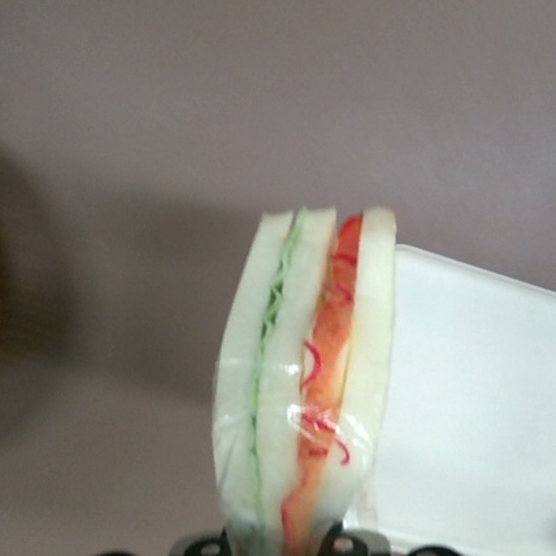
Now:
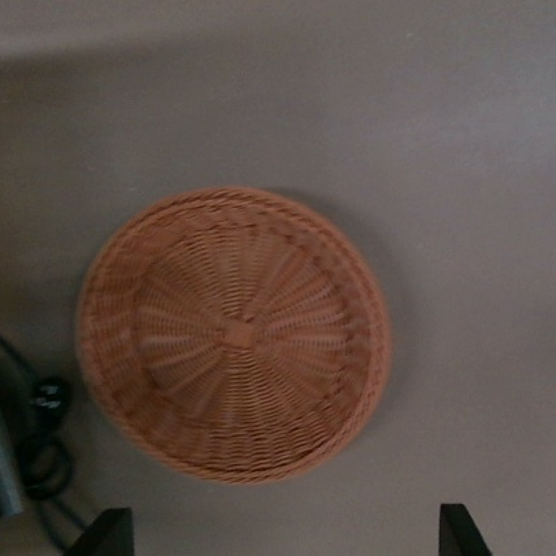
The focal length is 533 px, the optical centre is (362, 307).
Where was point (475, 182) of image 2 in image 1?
[193, 191]
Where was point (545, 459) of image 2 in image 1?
hidden
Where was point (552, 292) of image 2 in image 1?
hidden
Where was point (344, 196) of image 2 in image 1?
[11, 143]
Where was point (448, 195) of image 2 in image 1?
[154, 193]
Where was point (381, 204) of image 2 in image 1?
[61, 173]
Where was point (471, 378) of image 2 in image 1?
[127, 430]
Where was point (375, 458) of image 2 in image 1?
out of view
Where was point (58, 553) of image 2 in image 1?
out of view
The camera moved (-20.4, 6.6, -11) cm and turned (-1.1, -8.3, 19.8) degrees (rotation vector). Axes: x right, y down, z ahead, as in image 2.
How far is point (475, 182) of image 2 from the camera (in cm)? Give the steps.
Same point in image 1: (193, 191)
Lens distortion: small
Without the rotation = (193, 191) rotated by (1.1, 8.3, -19.8) degrees = (243, 234)
Shift in x = 243 - 475 = -232 px
Pixels from centre = 243 - 362 = -119 px
Depth = (focal length × move right - pixels from centre × move ahead) / shift = (533 × (-20.4) - (-119) × (-11)) / (-232) = (-10873.2 - 1309) / (-232) = -12182.2 / (-232) = 52.5 cm
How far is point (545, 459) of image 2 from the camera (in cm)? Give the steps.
Same point in image 1: hidden, so can't triangulate
Depth ≈ 59.9 cm
